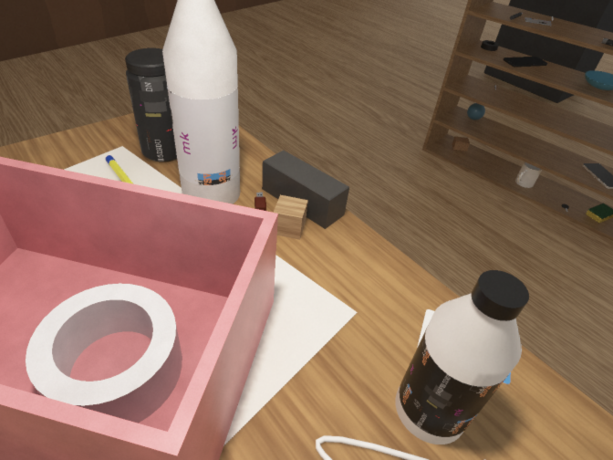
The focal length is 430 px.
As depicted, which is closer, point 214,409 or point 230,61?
point 214,409

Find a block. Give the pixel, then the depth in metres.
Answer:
(306, 187), 0.521 metres

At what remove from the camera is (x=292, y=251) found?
503 mm

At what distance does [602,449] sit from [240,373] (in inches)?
12.03

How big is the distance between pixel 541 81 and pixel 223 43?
4.827 ft

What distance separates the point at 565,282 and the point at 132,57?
1452 millimetres

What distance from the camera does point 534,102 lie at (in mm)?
1737

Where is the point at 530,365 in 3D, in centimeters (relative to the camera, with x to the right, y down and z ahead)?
(21.3, 12.9, 41.7)

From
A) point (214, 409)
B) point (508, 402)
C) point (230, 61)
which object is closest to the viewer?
point (214, 409)

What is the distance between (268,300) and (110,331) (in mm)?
149

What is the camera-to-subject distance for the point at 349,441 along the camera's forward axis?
0.344 metres

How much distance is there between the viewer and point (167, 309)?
1.194 feet

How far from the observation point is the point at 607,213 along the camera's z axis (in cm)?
167.7

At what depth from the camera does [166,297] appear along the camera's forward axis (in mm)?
433

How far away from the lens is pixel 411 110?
89.78 inches

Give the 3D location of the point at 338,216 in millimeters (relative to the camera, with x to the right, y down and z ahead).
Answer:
(40, -17, 547)

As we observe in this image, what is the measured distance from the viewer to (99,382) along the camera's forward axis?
31.1cm

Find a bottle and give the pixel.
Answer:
(462, 359)
